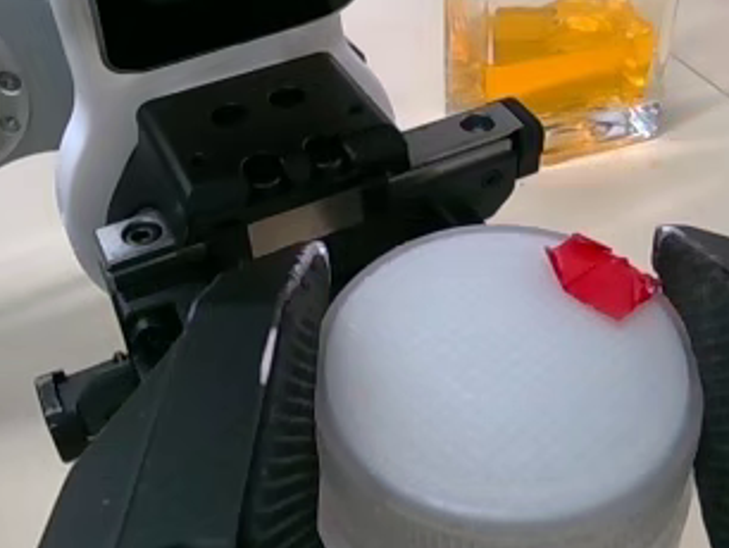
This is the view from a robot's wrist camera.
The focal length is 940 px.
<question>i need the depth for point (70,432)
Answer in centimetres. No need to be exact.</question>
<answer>14 centimetres.</answer>
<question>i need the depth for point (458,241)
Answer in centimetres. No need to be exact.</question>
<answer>10 centimetres.</answer>
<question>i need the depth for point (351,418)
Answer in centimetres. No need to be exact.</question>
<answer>9 centimetres.</answer>
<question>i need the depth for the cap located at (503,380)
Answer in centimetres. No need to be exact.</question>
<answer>9 centimetres.</answer>
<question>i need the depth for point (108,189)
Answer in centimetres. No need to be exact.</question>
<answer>16 centimetres.</answer>
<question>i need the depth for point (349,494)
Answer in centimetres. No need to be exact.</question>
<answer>9 centimetres.</answer>
